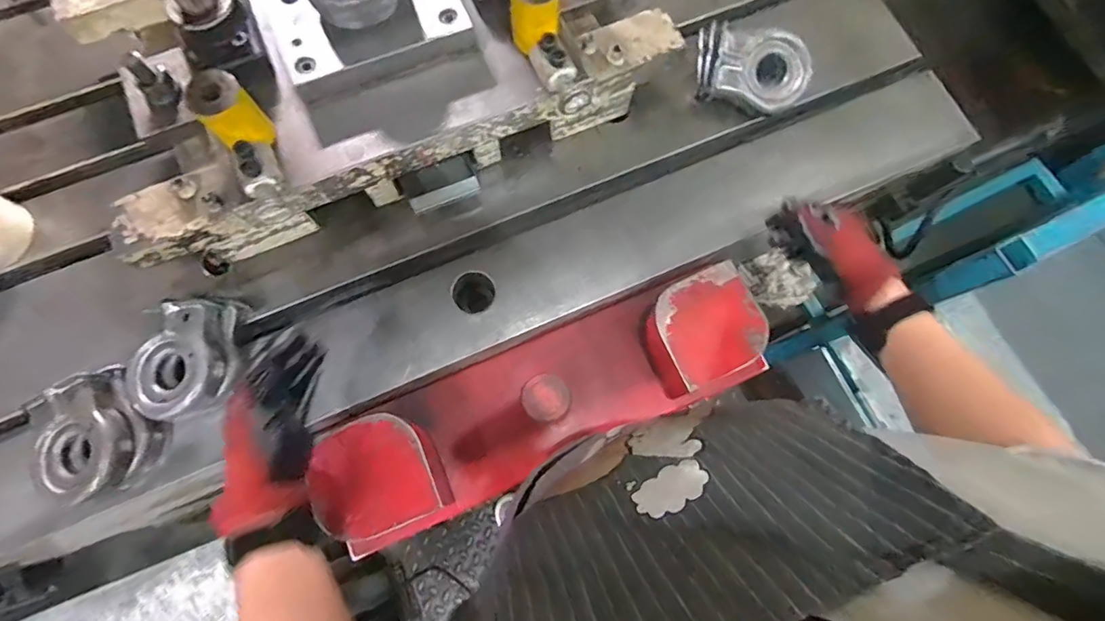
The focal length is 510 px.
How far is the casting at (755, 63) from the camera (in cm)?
66.0
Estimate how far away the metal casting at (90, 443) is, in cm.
54.5
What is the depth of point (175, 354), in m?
0.537
